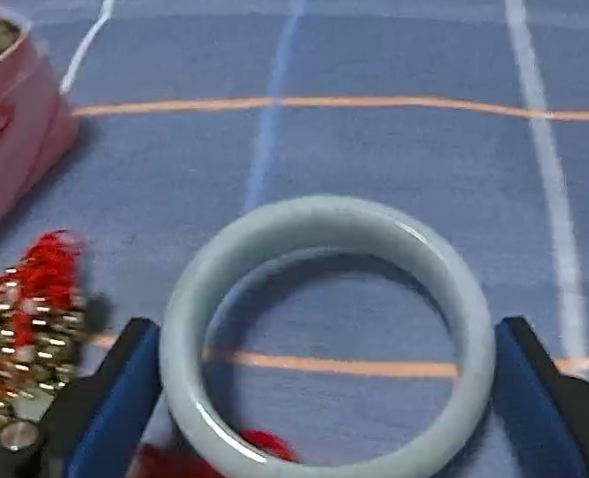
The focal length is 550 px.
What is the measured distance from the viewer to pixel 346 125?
18.0cm

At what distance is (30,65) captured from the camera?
0.166 metres

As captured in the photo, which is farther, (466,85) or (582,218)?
(466,85)

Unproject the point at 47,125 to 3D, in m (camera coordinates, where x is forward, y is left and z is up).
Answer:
(0.184, 0.092, 0.040)

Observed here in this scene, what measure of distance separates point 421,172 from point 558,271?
5.3 cm

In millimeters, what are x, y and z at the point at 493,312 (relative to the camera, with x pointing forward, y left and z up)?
(139, -53, -21)

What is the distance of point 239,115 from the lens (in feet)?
0.618

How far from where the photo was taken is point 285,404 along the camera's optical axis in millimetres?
134

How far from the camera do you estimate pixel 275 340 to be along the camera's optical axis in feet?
0.472

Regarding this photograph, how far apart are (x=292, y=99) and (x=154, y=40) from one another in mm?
75

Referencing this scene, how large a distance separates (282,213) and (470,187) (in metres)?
0.066

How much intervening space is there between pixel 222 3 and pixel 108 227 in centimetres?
11.8

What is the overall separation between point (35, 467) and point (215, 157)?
0.125m

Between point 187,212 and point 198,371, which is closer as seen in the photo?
point 198,371

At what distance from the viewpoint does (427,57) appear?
0.194 meters

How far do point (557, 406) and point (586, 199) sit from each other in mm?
94

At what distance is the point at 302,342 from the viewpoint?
14.3 cm

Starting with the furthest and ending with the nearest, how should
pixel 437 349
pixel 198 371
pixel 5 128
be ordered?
pixel 5 128
pixel 437 349
pixel 198 371

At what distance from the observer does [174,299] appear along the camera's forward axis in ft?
0.394

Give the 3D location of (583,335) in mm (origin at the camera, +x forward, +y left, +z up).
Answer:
(131, -77, -28)

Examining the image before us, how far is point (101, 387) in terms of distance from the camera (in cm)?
9.4

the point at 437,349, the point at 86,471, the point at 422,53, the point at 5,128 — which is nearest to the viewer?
the point at 86,471

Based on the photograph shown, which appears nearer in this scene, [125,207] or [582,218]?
[582,218]
